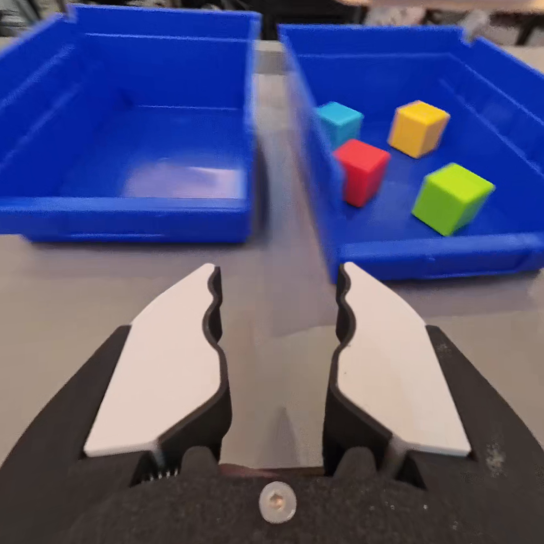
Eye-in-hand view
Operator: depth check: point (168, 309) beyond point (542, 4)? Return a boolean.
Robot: false
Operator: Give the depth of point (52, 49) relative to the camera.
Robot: around 32.8 cm
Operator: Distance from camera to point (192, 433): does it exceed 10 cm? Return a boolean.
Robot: false
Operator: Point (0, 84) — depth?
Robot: around 26.3 cm
